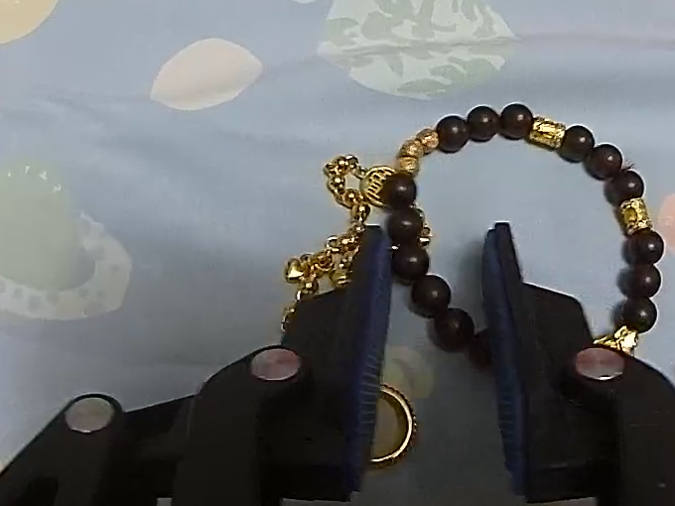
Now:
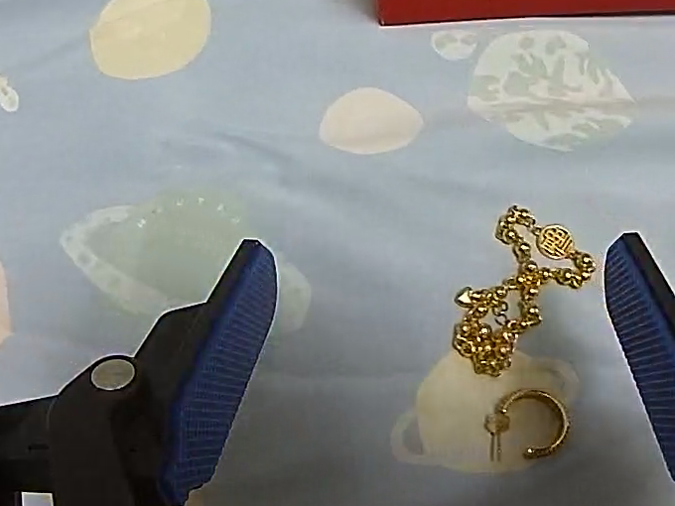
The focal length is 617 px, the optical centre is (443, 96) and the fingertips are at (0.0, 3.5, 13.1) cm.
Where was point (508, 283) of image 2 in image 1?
[332, 245]
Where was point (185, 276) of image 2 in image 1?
[9, 251]
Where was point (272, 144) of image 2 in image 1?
[100, 104]
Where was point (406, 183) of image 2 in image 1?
[229, 137]
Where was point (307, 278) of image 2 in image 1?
[127, 252]
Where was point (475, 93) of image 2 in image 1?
[329, 38]
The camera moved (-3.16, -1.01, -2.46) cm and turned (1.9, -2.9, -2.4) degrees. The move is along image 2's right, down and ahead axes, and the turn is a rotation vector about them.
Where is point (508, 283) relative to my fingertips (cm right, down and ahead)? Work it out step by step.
Same point in image 1: (332, 245)
Lens distortion: small
With the camera's turn undone = (332, 245) rotated by (-1.9, 2.9, 2.4) degrees = (357, 261)
Shift in x = 357 - 508 = -151 px
Pixels from centre = 357 - 443 = -86 px
Depth = (focal length × move right - pixels from centre × move ahead) / shift = (617 × (-3.16) - (-86) × (-2.46)) / (-151) = (-1949.72 - 211.56) / (-151) = -2161.28 / (-151) = 14.3 cm
Right of the camera ≈ 1.6 cm
Down from the camera ≈ 4.5 cm
From the fingertips = (right, down, depth) - fingertips = (1.6, 4.5, 14.3) - (0.0, 3.5, 13.1) = (1.6, 1.0, 1.2) cm
Between the fingers? maybe
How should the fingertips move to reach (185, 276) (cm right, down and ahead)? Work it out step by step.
Same point in image 1: (9, 251)
Lens distortion: too large to triangulate
Depth by eye ≈ 14.4 cm
Right of the camera ≈ -6.6 cm
Down from the camera ≈ 4.6 cm
From the fingertips = (right, down, depth) - fingertips = (-6.6, 4.6, 14.4) - (0.0, 3.5, 13.1) = (-6.6, 1.1, 1.3) cm
Between the fingers? no
